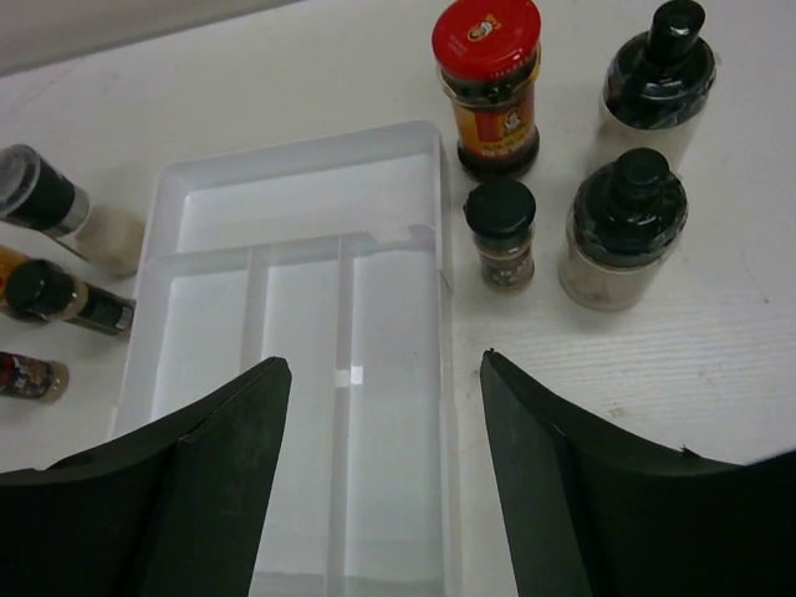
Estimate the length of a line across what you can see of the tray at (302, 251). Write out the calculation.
Physical span ≈ 26.3 cm
Edge pixels: (127, 366), (449, 358)
Apparent span = √((449 - 127)² + (366 - 358)²) = 322 px
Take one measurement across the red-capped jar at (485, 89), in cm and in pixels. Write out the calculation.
Physical span ≈ 5.7 cm
Edge pixels: (444, 89), (532, 89)
Apparent span = 532 - 444 = 88 px
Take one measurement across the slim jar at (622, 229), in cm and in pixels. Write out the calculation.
Physical span ≈ 5.8 cm
Edge pixels: (572, 206), (670, 251)
Apparent span = √((670 - 572)² + (251 - 206)²) = 108 px
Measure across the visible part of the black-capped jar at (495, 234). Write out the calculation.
Physical span ≈ 3.6 cm
Edge pixels: (474, 234), (532, 234)
Apparent span = 532 - 474 = 58 px
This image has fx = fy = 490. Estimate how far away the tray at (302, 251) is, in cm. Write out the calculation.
Distance = focal length · physical span / apparent span = 490 · 26.3 / 322 = 40.0 cm
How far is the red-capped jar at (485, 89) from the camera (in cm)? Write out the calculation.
Distance = focal length · physical span / apparent span = 490 · 5.7 / 88 = 31.7 cm
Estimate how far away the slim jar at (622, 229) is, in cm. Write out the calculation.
Distance = focal length · physical span / apparent span = 490 · 5.8 / 108 = 26.3 cm
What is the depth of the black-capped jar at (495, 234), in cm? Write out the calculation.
Distance = focal length · physical span / apparent span = 490 · 3.6 / 58 = 30.4 cm
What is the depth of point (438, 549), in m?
0.33
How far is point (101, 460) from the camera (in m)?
0.07
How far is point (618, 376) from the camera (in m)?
0.34
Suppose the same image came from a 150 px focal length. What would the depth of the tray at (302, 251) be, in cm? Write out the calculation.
Distance = focal length · physical span / apparent span = 150 · 26.3 / 322 = 12.3 cm
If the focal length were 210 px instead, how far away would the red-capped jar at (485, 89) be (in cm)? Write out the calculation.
Distance = focal length · physical span / apparent span = 210 · 5.7 / 88 = 13.6 cm
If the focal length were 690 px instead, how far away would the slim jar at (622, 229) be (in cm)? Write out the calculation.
Distance = focal length · physical span / apparent span = 690 · 5.8 / 108 = 37.1 cm
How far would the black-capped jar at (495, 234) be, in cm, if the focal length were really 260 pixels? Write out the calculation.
Distance = focal length · physical span / apparent span = 260 · 3.6 / 58 = 16.1 cm
